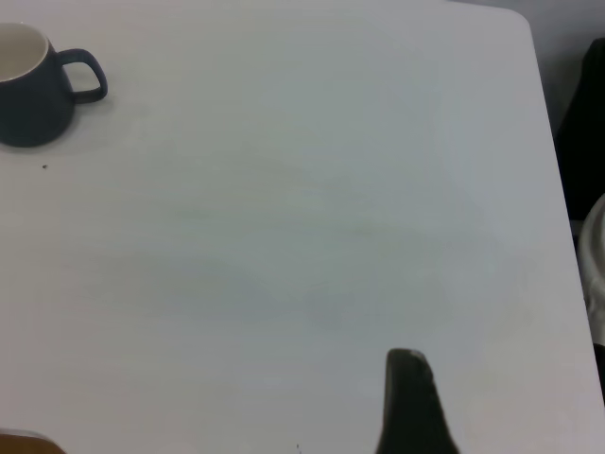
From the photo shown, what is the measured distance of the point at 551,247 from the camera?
54.6cm

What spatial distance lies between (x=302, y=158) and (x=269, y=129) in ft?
0.16

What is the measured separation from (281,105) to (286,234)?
0.521ft

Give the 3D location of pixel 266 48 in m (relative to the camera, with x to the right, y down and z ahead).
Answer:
(-0.035, -0.208, 0.655)

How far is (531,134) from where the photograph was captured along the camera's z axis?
2.021 ft

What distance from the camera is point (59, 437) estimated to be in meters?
0.43

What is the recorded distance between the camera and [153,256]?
0.51 meters

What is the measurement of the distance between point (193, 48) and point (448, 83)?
288 millimetres

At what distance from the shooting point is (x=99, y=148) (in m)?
0.57

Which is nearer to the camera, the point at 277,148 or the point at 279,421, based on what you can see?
the point at 279,421

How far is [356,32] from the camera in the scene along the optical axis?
2.227 ft

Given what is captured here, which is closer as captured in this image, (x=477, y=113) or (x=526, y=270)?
(x=526, y=270)

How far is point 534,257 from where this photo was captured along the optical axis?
1.770 ft

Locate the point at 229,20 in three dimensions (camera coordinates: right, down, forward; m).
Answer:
(-0.079, -0.246, 0.674)

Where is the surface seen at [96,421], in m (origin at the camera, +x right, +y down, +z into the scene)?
(-0.152, 0.144, 0.439)

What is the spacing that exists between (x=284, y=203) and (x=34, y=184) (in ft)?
0.77

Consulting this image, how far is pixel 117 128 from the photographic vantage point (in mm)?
582

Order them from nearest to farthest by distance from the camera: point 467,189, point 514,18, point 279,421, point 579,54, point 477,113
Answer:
point 279,421 < point 467,189 < point 477,113 < point 514,18 < point 579,54

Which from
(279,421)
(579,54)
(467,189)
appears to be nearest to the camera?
(279,421)

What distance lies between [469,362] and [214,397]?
0.696 ft

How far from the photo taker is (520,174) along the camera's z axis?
0.59 meters

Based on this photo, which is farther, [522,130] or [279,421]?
[522,130]

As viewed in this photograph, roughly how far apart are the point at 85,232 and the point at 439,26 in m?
0.47
